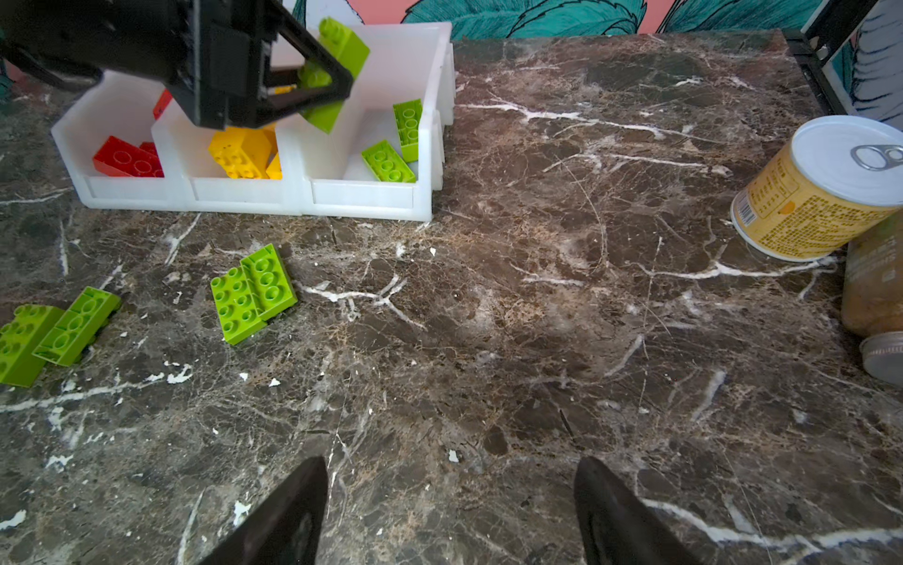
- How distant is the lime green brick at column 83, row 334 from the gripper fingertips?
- 36.4 centimetres.
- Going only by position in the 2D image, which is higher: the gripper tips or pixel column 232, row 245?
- Pixel column 232, row 245.
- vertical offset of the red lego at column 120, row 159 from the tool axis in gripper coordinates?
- Up: 5.6 centimetres.
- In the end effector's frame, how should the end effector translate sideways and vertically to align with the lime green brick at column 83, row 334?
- Left: 31.4 centimetres and down: 6.6 centimetres.
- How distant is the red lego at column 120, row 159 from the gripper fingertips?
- 43.4 centimetres.
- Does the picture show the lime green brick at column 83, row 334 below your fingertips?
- No.
